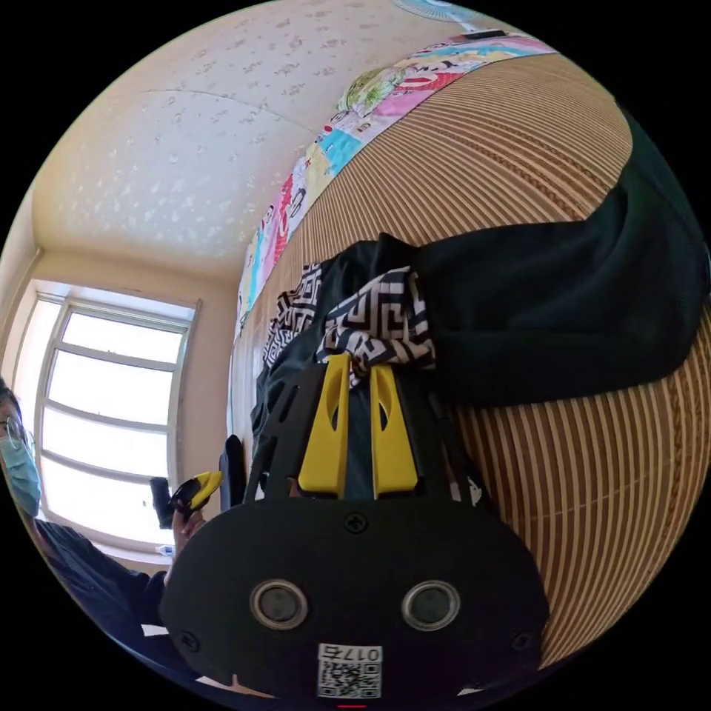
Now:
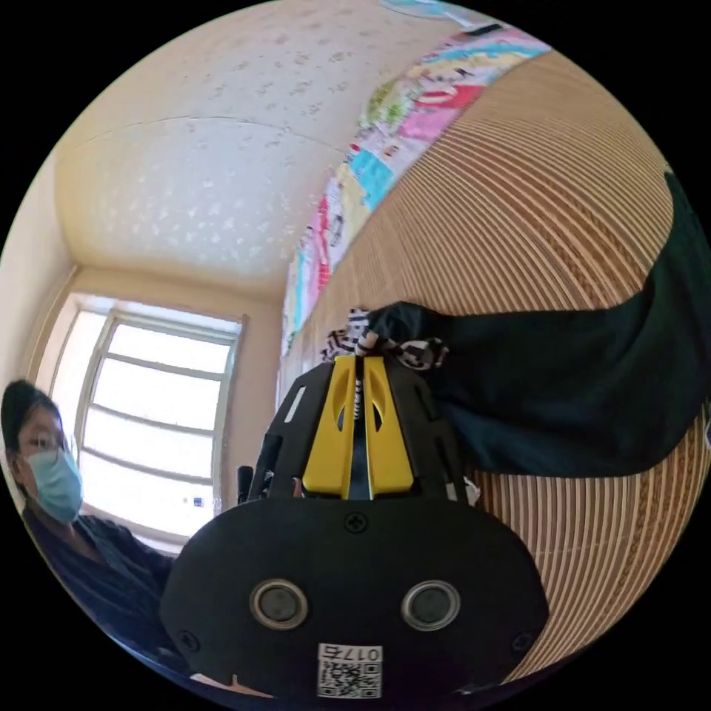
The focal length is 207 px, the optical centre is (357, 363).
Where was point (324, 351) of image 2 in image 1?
[274, 318]
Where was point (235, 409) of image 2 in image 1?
[188, 400]
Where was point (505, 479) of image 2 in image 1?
[500, 423]
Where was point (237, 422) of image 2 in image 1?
[190, 414]
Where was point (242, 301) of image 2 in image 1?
[197, 286]
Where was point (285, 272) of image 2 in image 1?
[243, 255]
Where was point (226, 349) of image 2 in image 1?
[179, 337]
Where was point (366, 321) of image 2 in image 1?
[318, 272]
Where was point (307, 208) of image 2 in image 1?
[272, 186]
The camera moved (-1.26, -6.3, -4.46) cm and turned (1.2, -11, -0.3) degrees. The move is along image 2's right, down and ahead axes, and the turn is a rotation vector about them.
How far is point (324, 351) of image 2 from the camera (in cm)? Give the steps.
Match in image 1: (274, 318)
Lens distortion: small
Corrected for the turn = (274, 318) rotated by (-1.2, 11, 0.3) degrees = (318, 325)
Disparity in y = 325 - 351 = -26 px
Pixels from centre = 325 - 363 = -38 px
Depth = (focal length * move down - pixels from centre * move ahead) / disparity = (207 * (-6.3) - (-38) * (-4.46)) / (-26) = (-1304.1 - 169.48) / (-26) = -1473.58 / (-26) = 56.7 cm
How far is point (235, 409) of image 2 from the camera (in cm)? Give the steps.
Match in image 1: (188, 400)
Lens distortion: too large to triangulate
Estimated depth ≈ 126.7 cm
